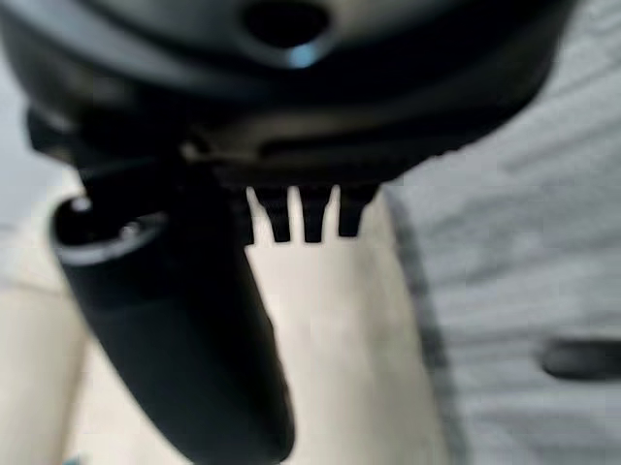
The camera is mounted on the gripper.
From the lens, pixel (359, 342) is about 13 inches away.
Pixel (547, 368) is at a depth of 20 inches.
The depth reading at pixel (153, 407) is 3 inches.
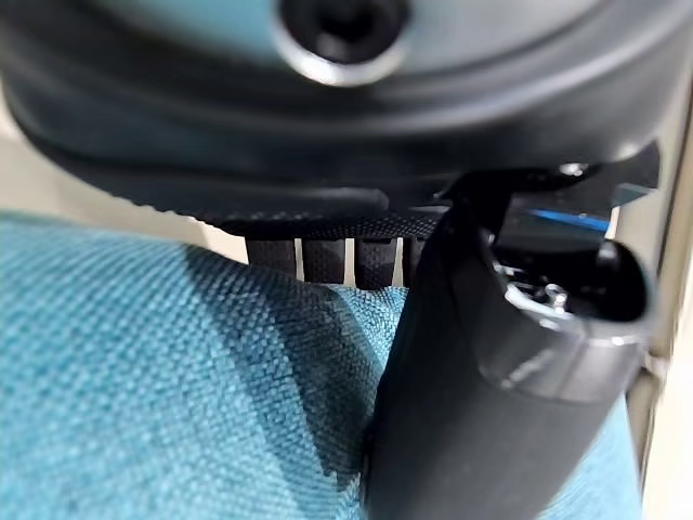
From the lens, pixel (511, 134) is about 2 inches away.
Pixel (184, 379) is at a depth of 3 inches.
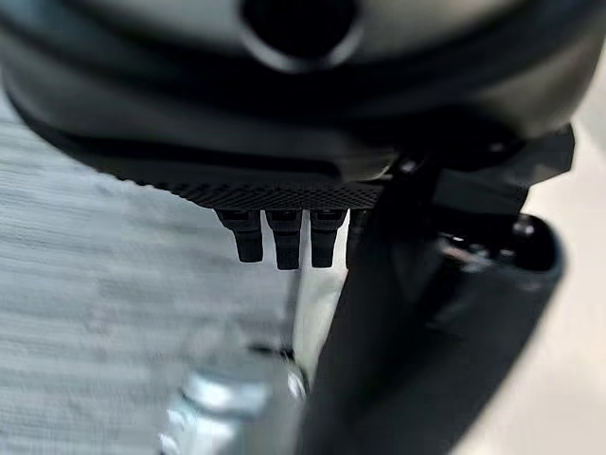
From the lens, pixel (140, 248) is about 24 inches away.
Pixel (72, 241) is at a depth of 24 inches.
